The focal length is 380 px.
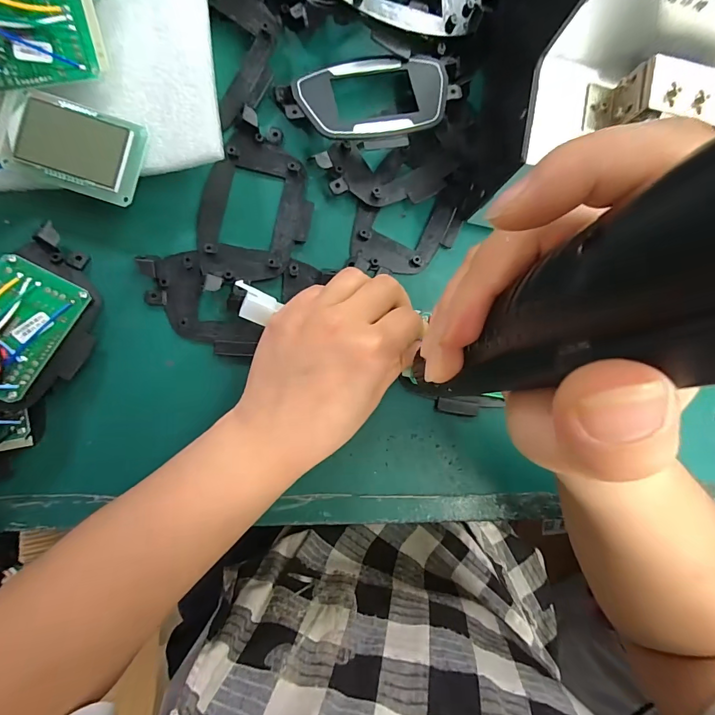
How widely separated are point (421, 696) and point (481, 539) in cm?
20.0

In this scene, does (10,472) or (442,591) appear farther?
(442,591)

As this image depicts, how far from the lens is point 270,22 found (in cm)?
26.0

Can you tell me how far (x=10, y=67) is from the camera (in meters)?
0.219

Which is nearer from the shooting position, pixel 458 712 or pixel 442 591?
pixel 458 712

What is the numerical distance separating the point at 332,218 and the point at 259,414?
0.479 feet

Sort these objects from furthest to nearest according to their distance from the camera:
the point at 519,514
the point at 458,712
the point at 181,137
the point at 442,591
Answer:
the point at 442,591
the point at 519,514
the point at 181,137
the point at 458,712

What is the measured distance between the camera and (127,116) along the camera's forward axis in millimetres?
230

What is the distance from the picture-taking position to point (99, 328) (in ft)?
0.787

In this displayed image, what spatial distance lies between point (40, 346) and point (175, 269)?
0.291 feet

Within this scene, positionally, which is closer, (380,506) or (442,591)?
(380,506)

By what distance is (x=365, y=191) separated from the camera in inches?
10.41

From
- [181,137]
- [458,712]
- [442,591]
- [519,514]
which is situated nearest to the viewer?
[458,712]

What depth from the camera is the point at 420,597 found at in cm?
29.3

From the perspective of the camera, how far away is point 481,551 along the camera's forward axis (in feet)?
1.253

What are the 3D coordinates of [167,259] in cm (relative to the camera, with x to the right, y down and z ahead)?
(-12.2, -6.3, 24.3)

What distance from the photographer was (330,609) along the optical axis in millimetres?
271

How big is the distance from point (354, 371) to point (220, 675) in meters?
0.188

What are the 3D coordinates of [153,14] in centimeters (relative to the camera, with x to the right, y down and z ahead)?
(-12.5, -20.8, 23.5)

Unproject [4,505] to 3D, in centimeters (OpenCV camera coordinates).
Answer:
(-21.5, 9.0, 22.6)

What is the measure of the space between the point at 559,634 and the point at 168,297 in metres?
0.496

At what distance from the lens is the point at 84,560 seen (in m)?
0.202
